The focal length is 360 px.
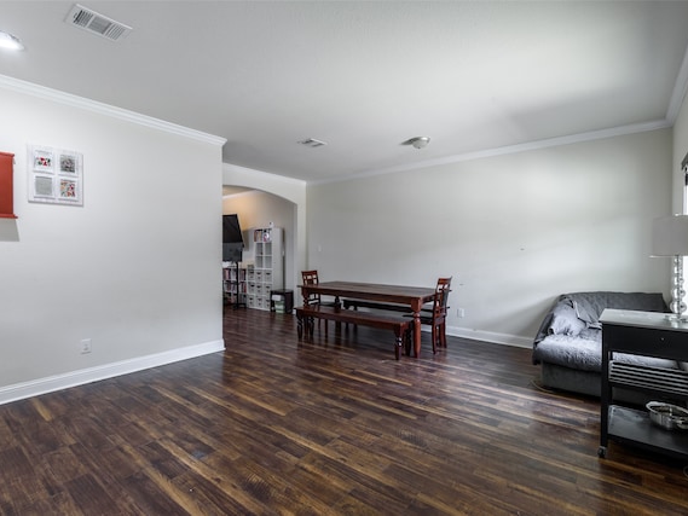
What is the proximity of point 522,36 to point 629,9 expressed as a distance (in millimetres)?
539

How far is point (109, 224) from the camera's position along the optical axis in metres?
3.45

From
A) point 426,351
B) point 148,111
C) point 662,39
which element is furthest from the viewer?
point 426,351

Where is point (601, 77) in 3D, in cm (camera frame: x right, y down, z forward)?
(202, -141, 280)

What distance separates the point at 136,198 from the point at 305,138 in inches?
77.1

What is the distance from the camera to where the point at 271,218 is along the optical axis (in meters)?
7.84

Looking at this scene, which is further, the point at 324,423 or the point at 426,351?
the point at 426,351

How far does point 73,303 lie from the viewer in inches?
127

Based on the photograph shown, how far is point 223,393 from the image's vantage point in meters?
3.05

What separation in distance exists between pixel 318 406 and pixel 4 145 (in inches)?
129

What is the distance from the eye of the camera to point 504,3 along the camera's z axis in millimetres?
1967

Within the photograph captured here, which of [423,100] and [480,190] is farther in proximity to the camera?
[480,190]

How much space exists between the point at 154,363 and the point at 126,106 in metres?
2.57

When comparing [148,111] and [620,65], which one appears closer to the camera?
[620,65]

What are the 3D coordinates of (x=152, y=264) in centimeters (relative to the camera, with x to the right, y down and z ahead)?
(-202, 6, 377)

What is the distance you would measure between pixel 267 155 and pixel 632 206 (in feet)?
14.6

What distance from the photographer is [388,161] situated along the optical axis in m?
5.40

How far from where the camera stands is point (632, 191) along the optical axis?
3916 mm

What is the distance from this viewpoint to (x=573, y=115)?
3573mm

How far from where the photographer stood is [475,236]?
496 cm

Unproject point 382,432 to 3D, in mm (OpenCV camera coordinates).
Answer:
(259, 1170, 2397)

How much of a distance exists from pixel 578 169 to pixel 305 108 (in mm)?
3265

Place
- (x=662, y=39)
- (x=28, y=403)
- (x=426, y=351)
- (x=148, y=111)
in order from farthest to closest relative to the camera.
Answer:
(x=426, y=351), (x=148, y=111), (x=28, y=403), (x=662, y=39)
